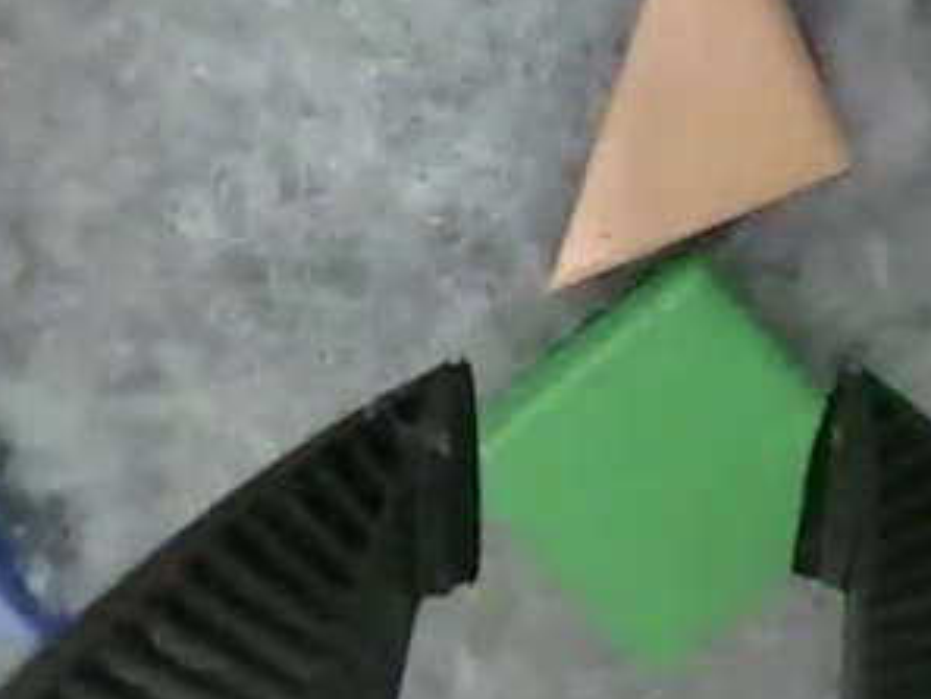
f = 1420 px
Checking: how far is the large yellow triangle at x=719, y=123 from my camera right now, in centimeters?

14.3 centimeters

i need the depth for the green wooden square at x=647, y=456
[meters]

0.151 meters

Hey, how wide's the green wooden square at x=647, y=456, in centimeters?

3.5 centimeters

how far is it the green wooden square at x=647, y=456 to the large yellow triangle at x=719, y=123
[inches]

1.4 inches

